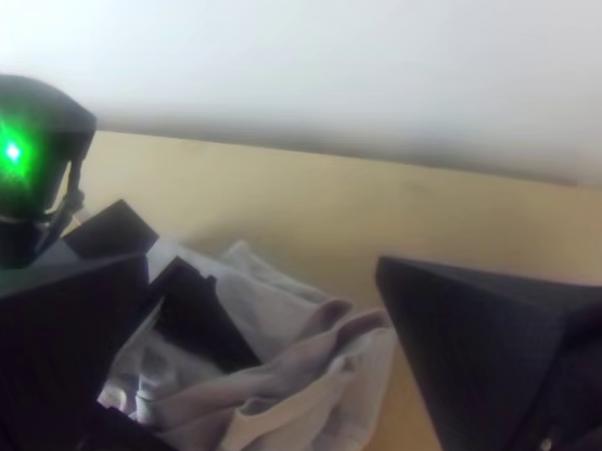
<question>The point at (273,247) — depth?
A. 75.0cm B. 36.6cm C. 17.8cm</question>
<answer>B</answer>
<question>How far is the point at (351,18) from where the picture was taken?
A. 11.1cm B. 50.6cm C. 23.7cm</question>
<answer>B</answer>
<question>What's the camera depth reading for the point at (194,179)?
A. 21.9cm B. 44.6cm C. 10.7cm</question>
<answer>B</answer>
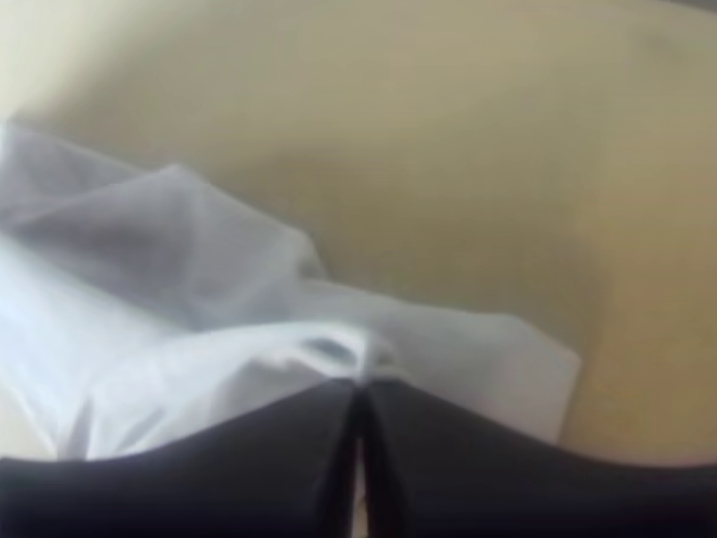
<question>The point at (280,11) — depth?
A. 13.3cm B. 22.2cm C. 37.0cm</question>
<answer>C</answer>
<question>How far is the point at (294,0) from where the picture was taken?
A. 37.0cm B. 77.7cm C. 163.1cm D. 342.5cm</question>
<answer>A</answer>
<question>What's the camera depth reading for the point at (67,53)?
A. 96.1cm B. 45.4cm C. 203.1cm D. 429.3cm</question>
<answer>B</answer>
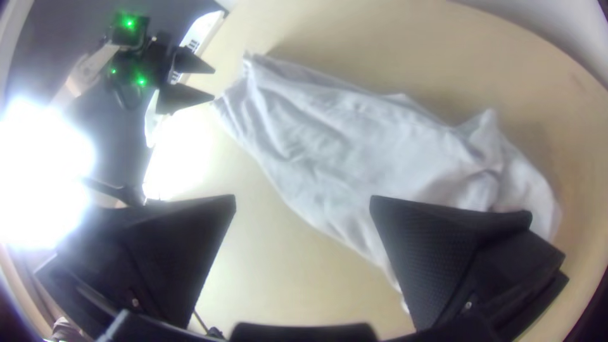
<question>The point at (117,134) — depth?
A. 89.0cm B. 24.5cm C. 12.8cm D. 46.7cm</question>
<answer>A</answer>
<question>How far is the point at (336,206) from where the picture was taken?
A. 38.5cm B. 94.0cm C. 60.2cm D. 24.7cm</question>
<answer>D</answer>
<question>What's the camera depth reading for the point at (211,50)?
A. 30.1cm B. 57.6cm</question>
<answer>B</answer>
